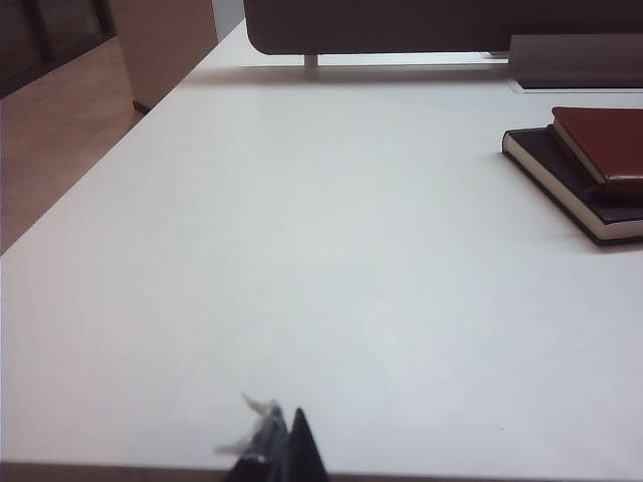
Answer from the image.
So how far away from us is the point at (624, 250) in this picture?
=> ~34.6 centimetres
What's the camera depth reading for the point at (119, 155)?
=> ~51.5 centimetres
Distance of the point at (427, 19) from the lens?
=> ~72.0 centimetres
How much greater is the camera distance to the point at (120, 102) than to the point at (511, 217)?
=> ~225.3 centimetres
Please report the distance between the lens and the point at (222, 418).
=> ~23.9 centimetres
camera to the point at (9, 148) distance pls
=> ~216.6 centimetres
